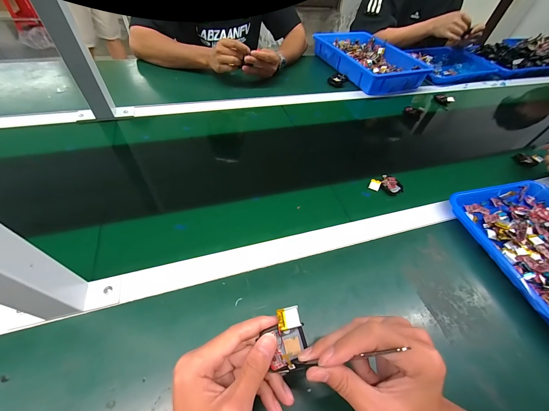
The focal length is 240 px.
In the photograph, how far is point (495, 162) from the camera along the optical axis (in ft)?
2.086

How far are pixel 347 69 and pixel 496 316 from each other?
0.734 meters

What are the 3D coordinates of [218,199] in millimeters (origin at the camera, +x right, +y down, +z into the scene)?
(-228, -22, 951)

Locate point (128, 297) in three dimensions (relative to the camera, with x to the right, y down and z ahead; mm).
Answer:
(-195, 122, 314)

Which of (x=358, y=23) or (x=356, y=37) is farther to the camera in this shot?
(x=358, y=23)

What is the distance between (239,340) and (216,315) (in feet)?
0.353

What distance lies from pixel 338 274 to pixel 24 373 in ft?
1.295

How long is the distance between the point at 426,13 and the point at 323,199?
1115mm

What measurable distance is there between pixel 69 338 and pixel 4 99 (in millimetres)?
627

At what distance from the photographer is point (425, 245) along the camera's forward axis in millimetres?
405

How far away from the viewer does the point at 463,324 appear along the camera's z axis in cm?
33.2

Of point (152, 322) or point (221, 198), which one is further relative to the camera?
point (221, 198)

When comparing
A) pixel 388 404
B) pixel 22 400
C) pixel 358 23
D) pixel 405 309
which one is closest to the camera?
pixel 388 404

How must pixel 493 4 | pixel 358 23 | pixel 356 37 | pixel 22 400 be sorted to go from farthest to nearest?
pixel 493 4, pixel 358 23, pixel 356 37, pixel 22 400

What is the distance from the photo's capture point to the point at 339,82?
0.727 metres

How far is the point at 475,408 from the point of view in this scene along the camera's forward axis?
28.2 cm

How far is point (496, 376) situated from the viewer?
298mm

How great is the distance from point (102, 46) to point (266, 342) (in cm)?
208.3

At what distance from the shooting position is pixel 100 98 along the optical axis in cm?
50.4

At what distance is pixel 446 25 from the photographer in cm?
82.9

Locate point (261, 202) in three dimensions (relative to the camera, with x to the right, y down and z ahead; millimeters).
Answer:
(-24, -6, 436)

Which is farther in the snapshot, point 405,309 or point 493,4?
point 493,4

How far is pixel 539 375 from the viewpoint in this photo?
30.2cm
